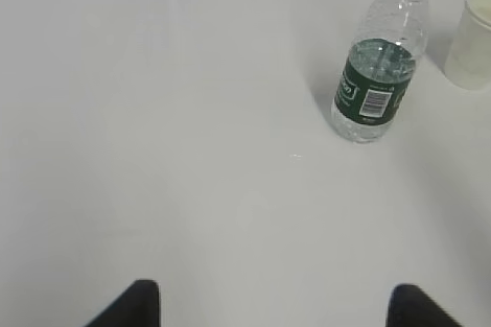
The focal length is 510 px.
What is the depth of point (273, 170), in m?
0.435
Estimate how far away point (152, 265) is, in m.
0.368
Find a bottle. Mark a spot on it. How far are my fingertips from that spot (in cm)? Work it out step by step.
Where the fingertips would meet: pixel (281, 322), depth ≈ 12.0 cm
Bottle: pixel (391, 39), depth ≈ 38.2 cm
Ahead = object depth - fingertip depth = 38.2 - 12.0 = 26.2 cm
Right of the fingertips ≈ 8.7 cm
Down from the fingertips ≈ -13.3 cm
Total distance = √(ahead² + right² + down²) = √(26.2² + 8.7² + (-13.3)²) = 30.6 cm
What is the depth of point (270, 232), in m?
0.396
